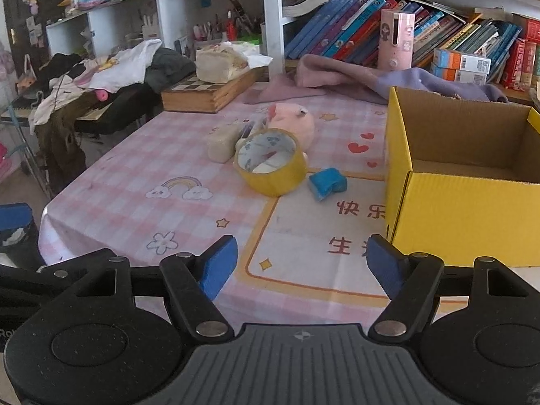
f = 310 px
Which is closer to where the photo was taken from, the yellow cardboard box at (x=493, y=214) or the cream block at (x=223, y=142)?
the yellow cardboard box

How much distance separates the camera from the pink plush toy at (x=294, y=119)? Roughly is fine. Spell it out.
forty-four centimetres

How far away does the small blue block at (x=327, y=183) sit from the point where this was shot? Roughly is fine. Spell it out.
thirty-nine centimetres

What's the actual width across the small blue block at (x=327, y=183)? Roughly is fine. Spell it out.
five centimetres

